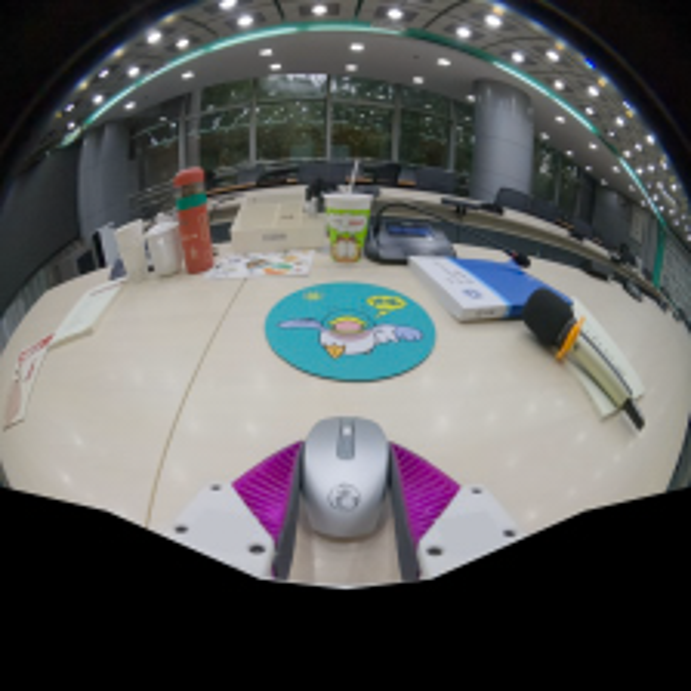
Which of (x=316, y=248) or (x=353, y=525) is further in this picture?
(x=316, y=248)

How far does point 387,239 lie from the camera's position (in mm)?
540

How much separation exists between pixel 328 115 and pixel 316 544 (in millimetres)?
5478

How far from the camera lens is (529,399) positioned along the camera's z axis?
0.799ft

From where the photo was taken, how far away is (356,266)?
50.7 cm

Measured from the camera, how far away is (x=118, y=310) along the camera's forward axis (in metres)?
0.380

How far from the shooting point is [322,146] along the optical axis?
3933 millimetres

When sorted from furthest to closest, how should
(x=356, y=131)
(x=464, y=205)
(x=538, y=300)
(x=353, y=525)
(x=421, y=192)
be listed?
(x=356, y=131)
(x=421, y=192)
(x=464, y=205)
(x=538, y=300)
(x=353, y=525)

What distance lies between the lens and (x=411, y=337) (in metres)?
0.322

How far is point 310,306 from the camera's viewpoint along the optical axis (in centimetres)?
37.4

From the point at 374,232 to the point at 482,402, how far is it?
452 millimetres

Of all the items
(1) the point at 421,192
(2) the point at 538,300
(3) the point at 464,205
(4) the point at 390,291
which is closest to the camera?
(2) the point at 538,300

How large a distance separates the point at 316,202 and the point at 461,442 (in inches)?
22.92

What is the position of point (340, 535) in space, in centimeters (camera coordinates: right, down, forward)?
(-0.3, 11.0, 12.7)

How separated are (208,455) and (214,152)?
5.571 m

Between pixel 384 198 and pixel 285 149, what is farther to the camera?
pixel 285 149

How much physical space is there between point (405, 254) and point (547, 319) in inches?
12.36

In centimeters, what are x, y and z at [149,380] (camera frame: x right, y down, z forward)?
(-22.8, 4.2, 24.9)

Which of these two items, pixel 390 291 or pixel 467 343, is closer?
pixel 467 343

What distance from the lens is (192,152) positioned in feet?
11.127

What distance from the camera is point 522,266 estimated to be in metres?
0.490

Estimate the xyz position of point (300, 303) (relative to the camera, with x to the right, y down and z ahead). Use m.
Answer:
(-0.065, -0.058, 0.380)

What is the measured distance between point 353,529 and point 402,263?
1.609 ft
